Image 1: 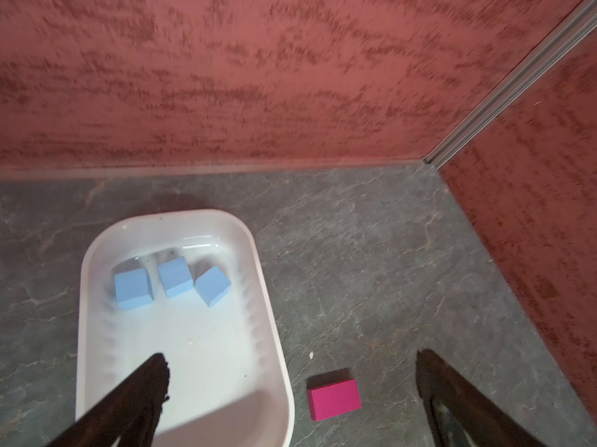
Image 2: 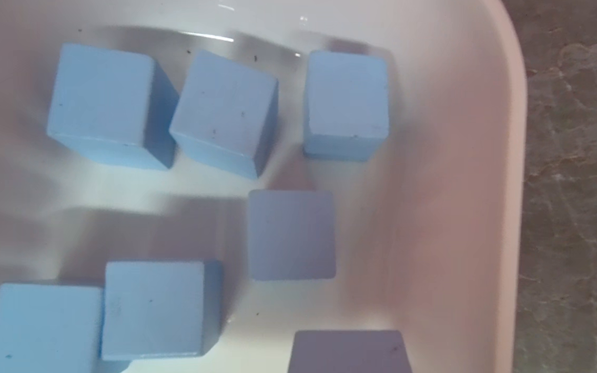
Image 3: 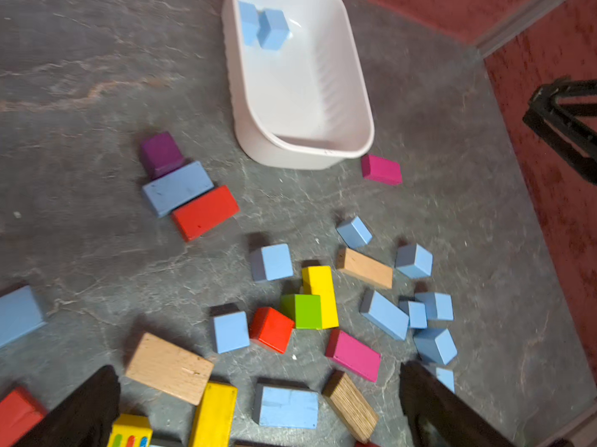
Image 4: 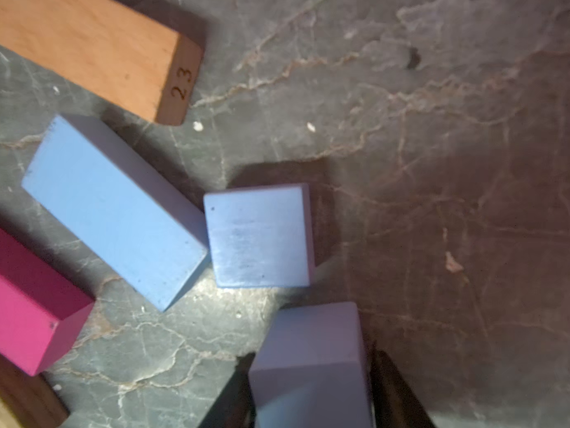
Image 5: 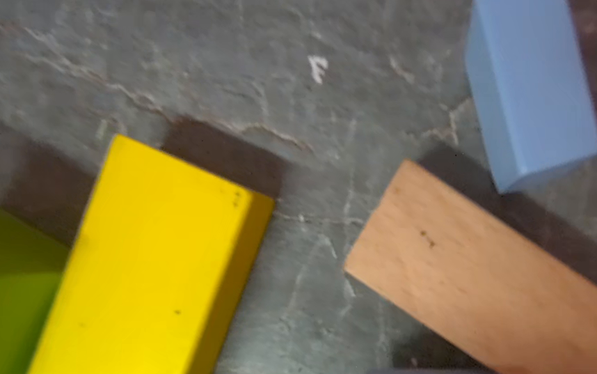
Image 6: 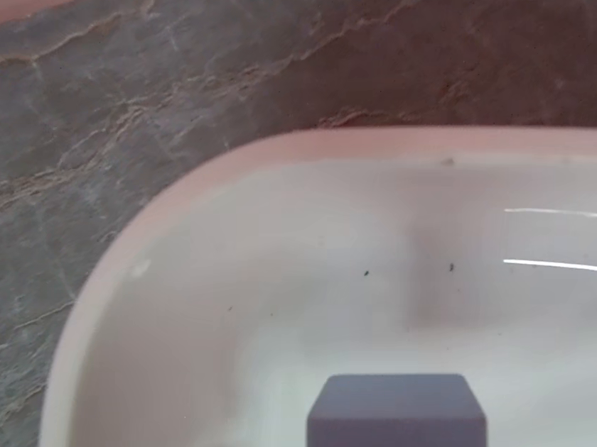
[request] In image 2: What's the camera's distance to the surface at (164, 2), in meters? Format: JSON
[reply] {"value_m": 0.148}
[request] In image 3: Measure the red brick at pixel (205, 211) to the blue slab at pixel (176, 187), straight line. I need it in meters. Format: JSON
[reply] {"value_m": 0.034}
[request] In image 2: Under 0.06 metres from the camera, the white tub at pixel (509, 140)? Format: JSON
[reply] {"value": false}
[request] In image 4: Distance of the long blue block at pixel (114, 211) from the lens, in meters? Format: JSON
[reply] {"value_m": 0.092}
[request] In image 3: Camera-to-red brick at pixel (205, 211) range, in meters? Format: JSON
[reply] {"value_m": 0.264}
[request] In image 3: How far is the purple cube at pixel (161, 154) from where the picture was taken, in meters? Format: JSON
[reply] {"value_m": 0.239}
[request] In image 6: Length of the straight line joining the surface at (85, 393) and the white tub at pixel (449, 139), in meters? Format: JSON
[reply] {"value_m": 0.077}
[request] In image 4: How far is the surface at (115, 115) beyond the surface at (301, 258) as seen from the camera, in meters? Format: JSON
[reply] {"value_m": 0.021}
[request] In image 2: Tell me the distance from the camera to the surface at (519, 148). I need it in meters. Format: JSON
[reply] {"value_m": 0.097}
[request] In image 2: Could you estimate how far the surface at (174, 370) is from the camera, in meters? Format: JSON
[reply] {"value_m": 0.139}
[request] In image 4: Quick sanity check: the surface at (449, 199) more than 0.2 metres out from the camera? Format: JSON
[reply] {"value": false}
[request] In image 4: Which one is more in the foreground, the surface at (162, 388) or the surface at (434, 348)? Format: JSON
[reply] {"value": "surface at (434, 348)"}
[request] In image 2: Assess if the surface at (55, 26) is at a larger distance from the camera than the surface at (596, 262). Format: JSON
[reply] {"value": false}
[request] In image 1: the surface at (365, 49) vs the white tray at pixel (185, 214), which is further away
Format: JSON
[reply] {"value": "surface at (365, 49)"}
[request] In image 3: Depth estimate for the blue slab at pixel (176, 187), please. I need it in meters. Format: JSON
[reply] {"value_m": 0.253}
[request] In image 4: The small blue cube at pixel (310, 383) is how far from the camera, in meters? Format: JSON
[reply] {"value_m": 0.071}
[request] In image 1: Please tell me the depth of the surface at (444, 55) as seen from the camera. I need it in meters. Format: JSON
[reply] {"value_m": 0.385}
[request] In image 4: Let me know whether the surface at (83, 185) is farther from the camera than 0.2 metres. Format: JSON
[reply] {"value": false}
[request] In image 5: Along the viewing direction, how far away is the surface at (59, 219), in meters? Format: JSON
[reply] {"value_m": 0.127}
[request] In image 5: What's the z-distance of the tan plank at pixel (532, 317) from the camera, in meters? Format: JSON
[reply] {"value_m": 0.082}
